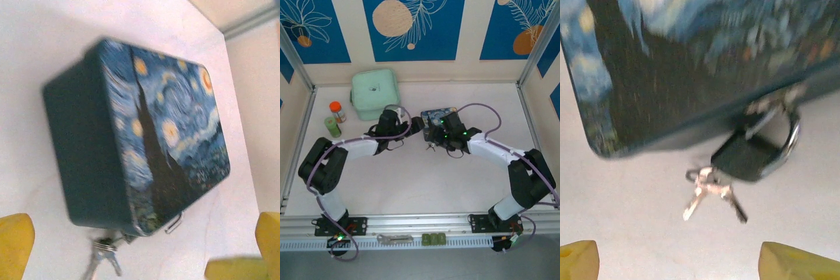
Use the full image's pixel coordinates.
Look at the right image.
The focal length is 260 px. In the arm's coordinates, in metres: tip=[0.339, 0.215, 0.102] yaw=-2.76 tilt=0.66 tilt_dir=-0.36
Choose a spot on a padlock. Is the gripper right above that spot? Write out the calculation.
Padlock: pixel (750, 158)
Going straight down, the gripper lands at: (746, 208)
Error right in the picture ≈ 0.008 m
Error up in the picture ≈ 0.033 m
Picture right, in the arm's axes = (cos(yaw), sin(yaw)) = (cos(-2.76), sin(-2.76)) = (-0.928, -0.372)
Picture up, in the arm's axes = (-sin(yaw), cos(yaw)) = (0.372, -0.928)
Move = error right * picture right + error up * picture up = 0.008 * (-0.928, -0.372) + 0.033 * (0.372, -0.928) = (0.005, -0.034) m
Target = tip + move = (0.339, 0.215) + (0.005, -0.034) = (0.344, 0.181) m
Length of the move = sqrt(0.005^2 + (-0.034)^2) = 0.034 m
Lined up (within 0.02 m)? 0.034 >= 0.02, so no
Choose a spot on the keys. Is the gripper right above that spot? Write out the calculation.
Keys: pixel (714, 191)
Going straight down, the gripper lands at: (746, 208)
Error right in the picture ≈ -0.022 m
Error up in the picture ≈ 0.010 m
Picture right, in the arm's axes = (cos(yaw), sin(yaw)) = (cos(-2.76), sin(-2.76)) = (-0.928, -0.372)
Picture up, in the arm's axes = (-sin(yaw), cos(yaw)) = (0.372, -0.928)
Move = error right * picture right + error up * picture up = -0.022 * (-0.928, -0.372) + 0.010 * (0.372, -0.928) = (0.024, -0.001) m
Target = tip + move = (0.339, 0.215) + (0.024, -0.001) = (0.363, 0.214) m
Length of the move = sqrt(0.024^2 + (-0.001)^2) = 0.024 m
Lined up (within 0.02 m)? 0.024 >= 0.02, so no
